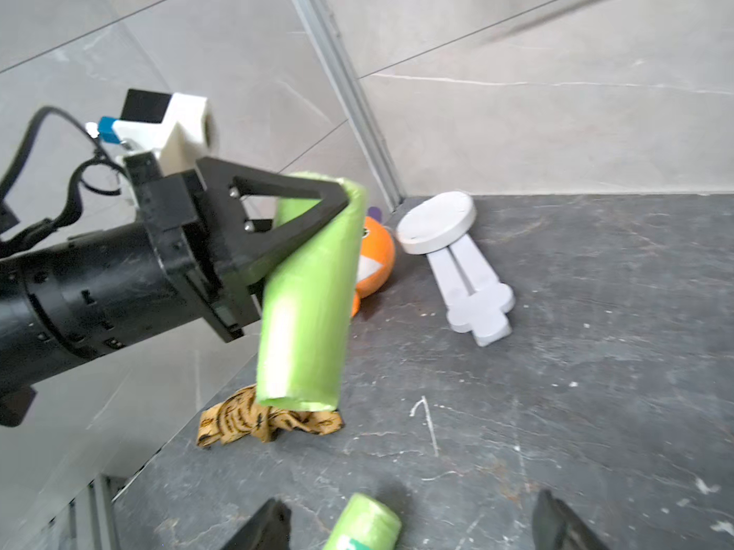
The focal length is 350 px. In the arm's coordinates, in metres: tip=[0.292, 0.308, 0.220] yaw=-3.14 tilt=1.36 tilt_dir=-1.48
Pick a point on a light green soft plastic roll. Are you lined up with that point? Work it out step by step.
Light green soft plastic roll: pixel (304, 324)
Spot straight below the gripper: below the image
Gap right in the image ≈ -0.065 m
Gap up in the image ≈ 0.096 m
Image right, in the arm's axes = (cos(yaw), sin(yaw)) = (cos(-3.14), sin(-3.14)) = (-1.000, -0.002)
Image up, in the arm's axes = (-sin(yaw), cos(yaw)) = (0.002, -1.000)
Move = gap right · image right + gap up · image up = -0.065 · (-1.000, -0.002) + 0.096 · (0.002, -1.000) = (0.065, -0.096) m
Target = tip + move = (0.292, 0.308) + (0.065, -0.096) = (0.357, 0.212) m
Length of the move = √(0.065² + (-0.096)²) = 0.116 m
Lined up (within 0.02 m)? 0.116 ≥ 0.02, so no
